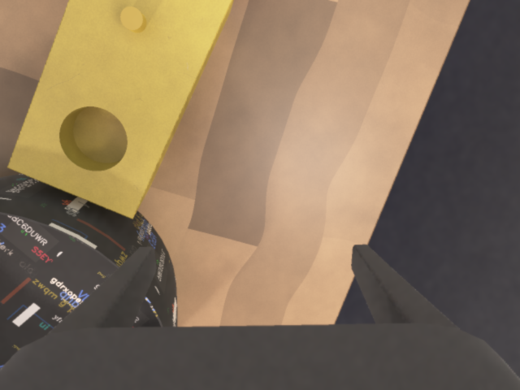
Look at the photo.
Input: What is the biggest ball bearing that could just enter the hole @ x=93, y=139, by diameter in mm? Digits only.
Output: 35
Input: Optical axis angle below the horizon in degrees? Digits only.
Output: 72
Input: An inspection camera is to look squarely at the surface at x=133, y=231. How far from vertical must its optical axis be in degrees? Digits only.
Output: 87
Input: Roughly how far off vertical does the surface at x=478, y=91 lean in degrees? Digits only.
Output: 0
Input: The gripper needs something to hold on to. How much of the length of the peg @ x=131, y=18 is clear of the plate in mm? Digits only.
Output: 12
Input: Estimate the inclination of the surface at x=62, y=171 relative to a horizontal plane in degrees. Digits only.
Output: 0
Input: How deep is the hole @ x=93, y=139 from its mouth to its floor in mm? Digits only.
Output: 22
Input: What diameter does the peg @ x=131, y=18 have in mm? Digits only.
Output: 10
